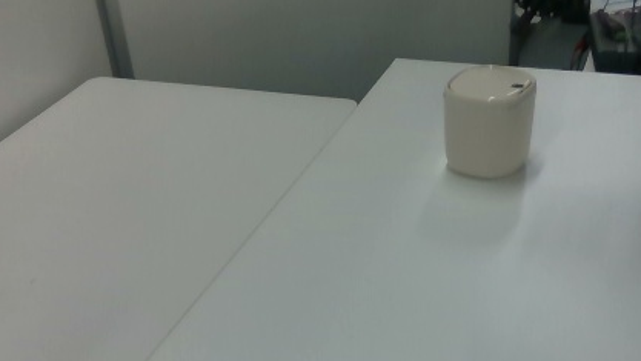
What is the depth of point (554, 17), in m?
1.287
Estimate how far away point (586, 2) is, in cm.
126.8
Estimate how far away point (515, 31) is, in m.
1.309
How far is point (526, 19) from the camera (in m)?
1.306
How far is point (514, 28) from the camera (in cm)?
130.6
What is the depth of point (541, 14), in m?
1.285
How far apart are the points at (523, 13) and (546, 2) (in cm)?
3.6
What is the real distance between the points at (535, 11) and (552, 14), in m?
0.023
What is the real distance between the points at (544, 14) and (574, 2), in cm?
4.1
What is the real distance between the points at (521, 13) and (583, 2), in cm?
8.2
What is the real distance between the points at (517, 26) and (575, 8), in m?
0.081
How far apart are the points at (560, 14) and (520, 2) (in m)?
0.060
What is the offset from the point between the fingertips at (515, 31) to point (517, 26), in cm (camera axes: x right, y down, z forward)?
-0.1, -0.1, -1.8
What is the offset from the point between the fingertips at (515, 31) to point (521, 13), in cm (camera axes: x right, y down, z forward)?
0.3, -1.6, -3.1
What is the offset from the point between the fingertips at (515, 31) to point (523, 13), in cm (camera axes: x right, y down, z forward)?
0.5, -1.6, -3.1
